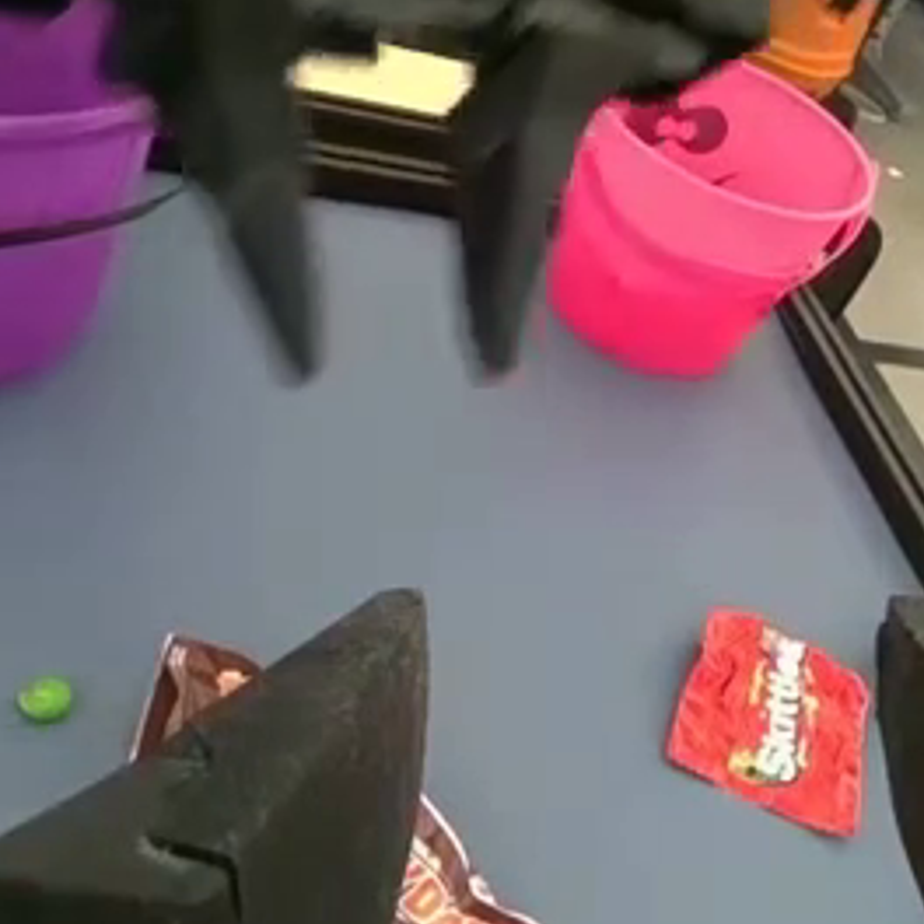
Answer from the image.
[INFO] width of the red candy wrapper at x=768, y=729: 72 mm
